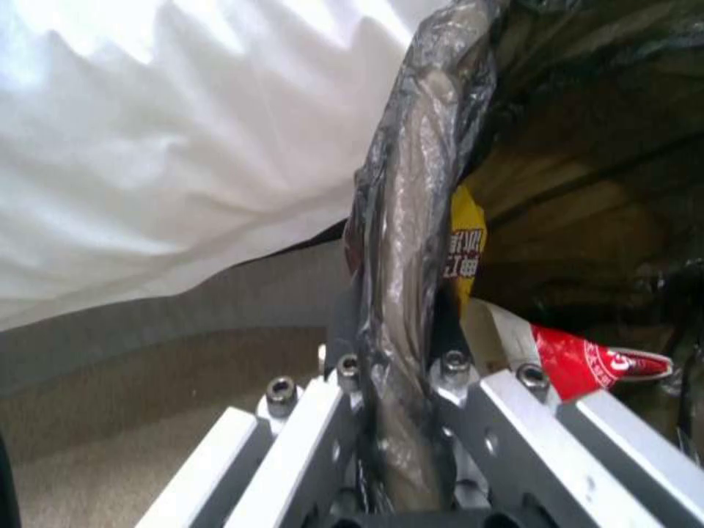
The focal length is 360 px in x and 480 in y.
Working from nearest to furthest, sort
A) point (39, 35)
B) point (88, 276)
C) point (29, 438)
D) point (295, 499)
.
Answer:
point (295, 499) → point (39, 35) → point (88, 276) → point (29, 438)

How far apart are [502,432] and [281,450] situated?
0.050m

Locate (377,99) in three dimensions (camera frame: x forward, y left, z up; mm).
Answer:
(291, -21, 102)

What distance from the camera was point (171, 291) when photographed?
380mm

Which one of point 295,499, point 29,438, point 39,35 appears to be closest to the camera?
point 295,499

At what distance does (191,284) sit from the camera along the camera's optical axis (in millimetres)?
378

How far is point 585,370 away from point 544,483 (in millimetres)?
163

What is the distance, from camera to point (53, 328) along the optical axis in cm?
53.3

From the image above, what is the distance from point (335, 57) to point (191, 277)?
226mm

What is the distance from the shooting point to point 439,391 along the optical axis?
98 mm

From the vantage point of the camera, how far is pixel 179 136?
271 mm

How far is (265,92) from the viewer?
0.267 m

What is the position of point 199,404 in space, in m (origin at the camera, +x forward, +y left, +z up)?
(0.567, 0.242, -0.164)

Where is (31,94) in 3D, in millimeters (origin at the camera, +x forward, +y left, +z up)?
(242, 218, 88)

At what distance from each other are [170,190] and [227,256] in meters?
0.087

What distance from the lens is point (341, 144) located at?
310mm

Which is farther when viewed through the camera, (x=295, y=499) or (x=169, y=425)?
(x=169, y=425)

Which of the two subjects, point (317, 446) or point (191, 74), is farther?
point (191, 74)

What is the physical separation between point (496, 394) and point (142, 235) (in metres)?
0.320

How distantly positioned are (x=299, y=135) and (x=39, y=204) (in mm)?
209

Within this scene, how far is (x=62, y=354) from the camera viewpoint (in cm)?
57.1

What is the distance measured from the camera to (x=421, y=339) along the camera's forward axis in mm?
100
